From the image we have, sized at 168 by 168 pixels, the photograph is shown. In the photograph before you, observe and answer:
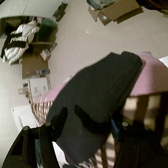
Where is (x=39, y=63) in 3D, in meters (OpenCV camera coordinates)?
(-0.884, -0.402, 1.341)

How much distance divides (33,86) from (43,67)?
40.7 cm

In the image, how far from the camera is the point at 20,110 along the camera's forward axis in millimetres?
1136

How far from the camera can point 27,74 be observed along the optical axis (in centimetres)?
115.7

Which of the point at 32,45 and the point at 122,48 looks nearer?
the point at 122,48

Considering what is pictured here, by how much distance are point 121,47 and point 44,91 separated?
138.6 cm

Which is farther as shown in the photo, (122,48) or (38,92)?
(38,92)

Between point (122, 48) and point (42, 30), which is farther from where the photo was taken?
point (42, 30)

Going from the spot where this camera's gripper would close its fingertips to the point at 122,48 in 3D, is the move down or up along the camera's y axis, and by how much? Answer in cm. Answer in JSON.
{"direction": "up", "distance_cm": 32.5}

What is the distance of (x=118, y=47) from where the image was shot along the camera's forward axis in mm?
546

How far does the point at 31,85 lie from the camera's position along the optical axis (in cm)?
121.0

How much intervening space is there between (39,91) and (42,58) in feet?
2.195

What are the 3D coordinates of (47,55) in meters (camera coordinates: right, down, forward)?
(-0.679, -0.528, 1.304)

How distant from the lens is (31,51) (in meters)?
1.242

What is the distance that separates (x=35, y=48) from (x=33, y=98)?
957mm

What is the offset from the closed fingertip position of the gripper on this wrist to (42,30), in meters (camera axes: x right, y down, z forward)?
(-0.861, -1.157, 1.062)

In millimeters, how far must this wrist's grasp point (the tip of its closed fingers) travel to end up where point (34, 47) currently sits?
1668

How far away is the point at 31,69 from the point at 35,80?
0.216 m

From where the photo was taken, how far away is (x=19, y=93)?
1.164 m

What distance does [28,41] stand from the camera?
35.76 inches

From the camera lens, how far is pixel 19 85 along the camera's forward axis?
4.160ft

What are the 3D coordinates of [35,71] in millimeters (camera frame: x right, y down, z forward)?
(-908, -235, 1258)

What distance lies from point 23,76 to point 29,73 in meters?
0.127

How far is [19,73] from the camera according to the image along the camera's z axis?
1.331 m
